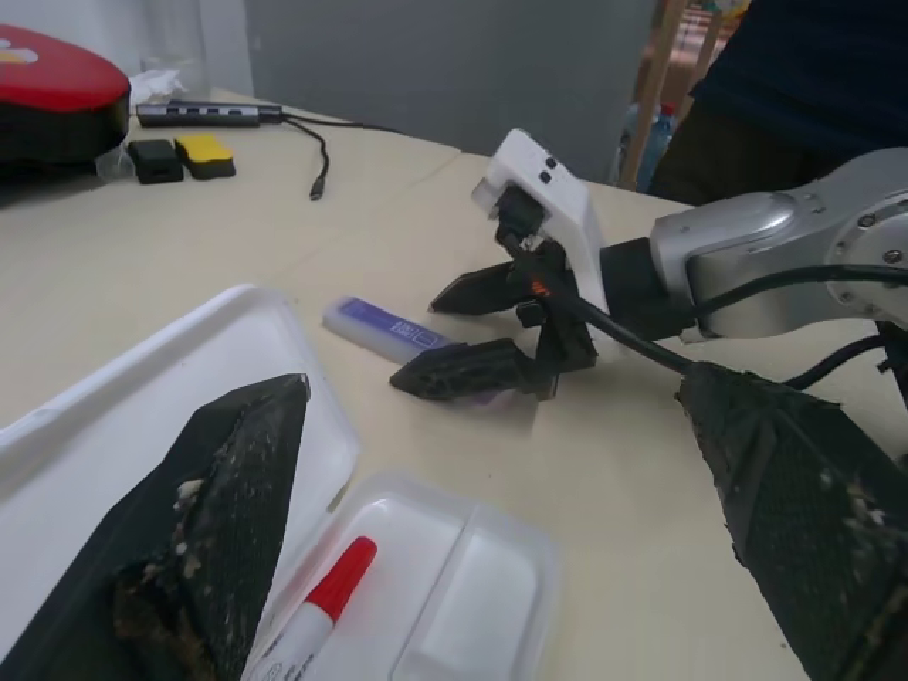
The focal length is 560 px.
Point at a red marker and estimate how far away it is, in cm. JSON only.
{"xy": [325, 603], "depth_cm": 19.1}
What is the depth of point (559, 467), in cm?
25.9
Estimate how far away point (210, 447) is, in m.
0.070
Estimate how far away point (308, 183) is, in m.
0.490
